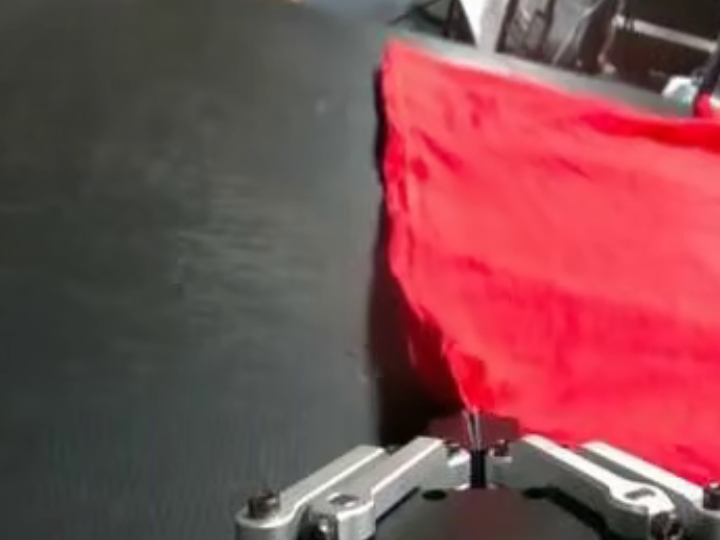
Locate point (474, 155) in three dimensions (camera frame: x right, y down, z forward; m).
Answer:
(0.072, -0.071, 0.420)

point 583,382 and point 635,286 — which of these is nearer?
point 583,382

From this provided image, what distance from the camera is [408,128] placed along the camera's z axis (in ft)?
1.413

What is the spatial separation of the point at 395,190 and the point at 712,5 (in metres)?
4.047

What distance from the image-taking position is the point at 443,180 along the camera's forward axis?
0.388 m

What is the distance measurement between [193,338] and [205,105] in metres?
0.204

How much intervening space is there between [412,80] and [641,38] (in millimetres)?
3805

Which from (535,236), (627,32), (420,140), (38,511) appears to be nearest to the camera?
(38,511)

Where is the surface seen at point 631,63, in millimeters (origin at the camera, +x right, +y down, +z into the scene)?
(1583, -1205, 3822)

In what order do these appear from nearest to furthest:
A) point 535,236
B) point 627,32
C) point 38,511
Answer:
1. point 38,511
2. point 535,236
3. point 627,32

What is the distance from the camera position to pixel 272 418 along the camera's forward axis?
0.230 meters

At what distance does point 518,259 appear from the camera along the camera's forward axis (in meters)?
0.332

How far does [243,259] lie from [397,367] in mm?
83

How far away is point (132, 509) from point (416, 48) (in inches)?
19.31

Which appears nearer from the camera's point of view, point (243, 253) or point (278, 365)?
point (278, 365)

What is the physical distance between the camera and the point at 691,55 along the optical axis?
367.4 cm

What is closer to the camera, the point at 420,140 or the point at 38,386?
the point at 38,386

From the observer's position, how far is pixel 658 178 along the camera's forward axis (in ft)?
1.465

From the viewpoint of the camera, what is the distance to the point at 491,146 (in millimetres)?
434

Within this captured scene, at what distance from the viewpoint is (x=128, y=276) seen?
0.275 meters

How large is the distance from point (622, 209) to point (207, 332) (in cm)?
26.5

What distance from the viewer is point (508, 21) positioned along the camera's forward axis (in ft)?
10.528

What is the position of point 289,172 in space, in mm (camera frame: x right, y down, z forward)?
(-36, -52, 369)
